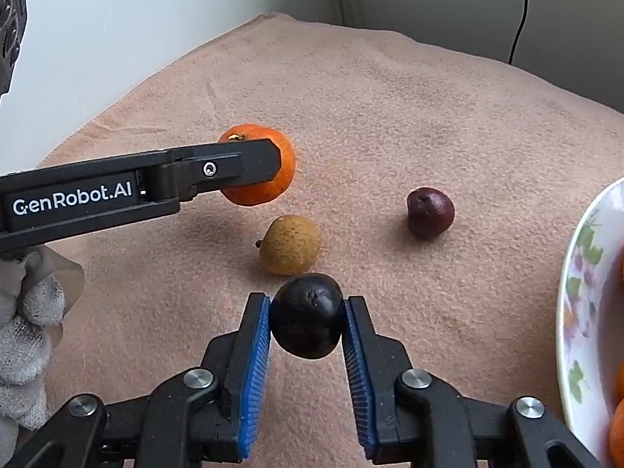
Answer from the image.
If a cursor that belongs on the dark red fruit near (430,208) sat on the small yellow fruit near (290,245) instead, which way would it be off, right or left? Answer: Left
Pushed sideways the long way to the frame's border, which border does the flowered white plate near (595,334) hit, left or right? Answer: Left
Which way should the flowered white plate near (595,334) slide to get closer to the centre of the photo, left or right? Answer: Left
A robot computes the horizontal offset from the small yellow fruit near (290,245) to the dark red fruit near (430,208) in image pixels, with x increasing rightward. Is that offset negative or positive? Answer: Positive
